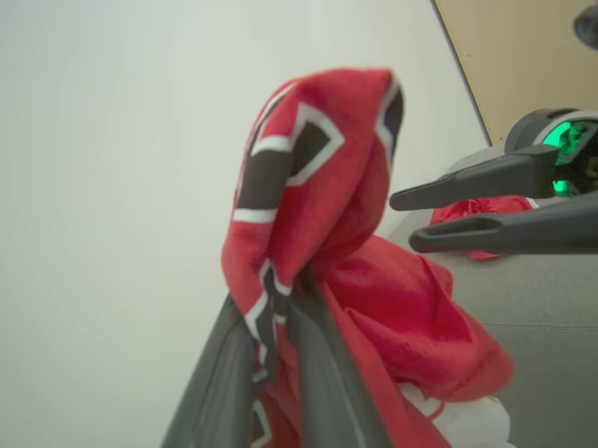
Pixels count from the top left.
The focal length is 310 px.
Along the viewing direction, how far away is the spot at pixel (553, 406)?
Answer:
16 in
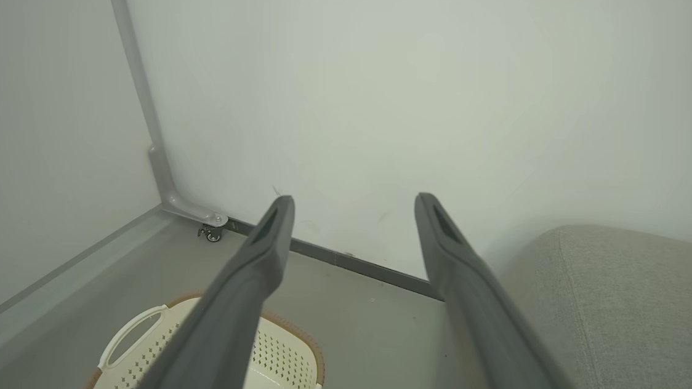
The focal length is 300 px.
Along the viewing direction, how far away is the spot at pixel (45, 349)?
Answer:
20 in
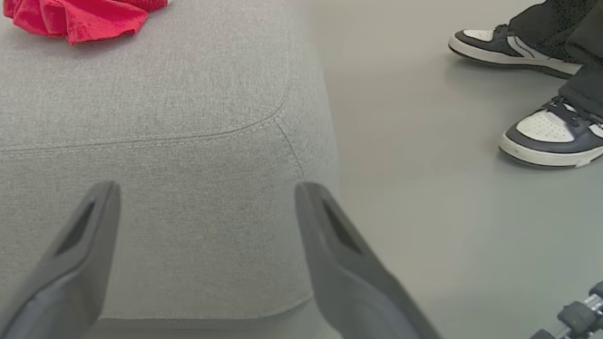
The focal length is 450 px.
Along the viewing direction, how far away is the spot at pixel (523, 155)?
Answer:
30 in
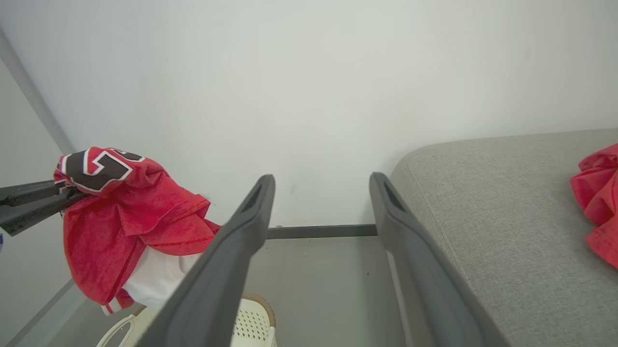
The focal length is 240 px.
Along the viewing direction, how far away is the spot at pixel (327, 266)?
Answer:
25 in
